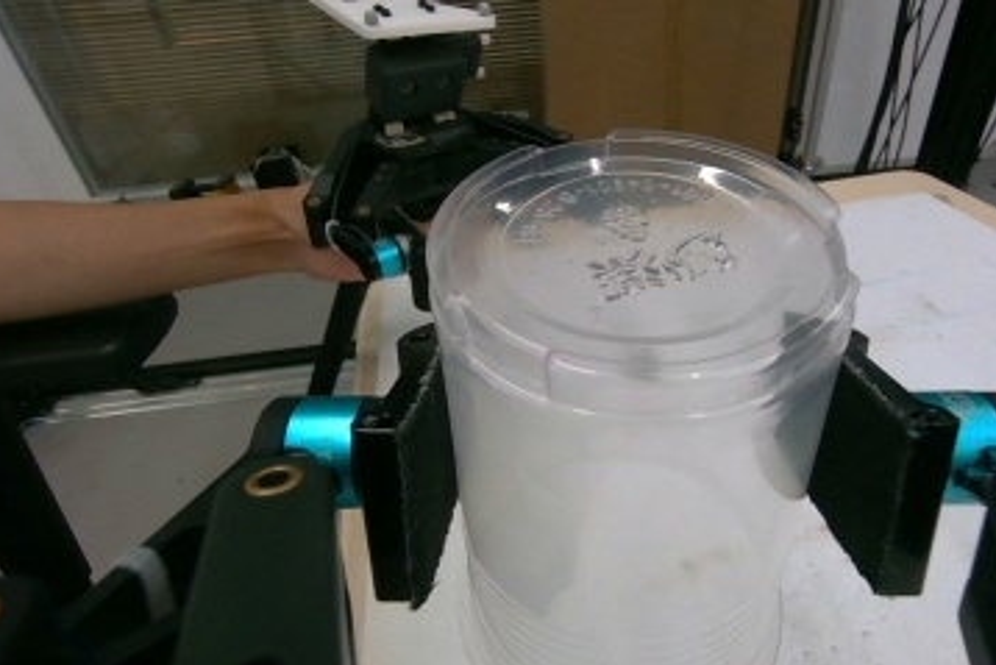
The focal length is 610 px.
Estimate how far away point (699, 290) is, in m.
0.076
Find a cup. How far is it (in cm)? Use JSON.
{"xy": [641, 346], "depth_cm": 6.9}
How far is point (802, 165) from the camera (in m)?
2.018
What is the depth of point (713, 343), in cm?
7.0
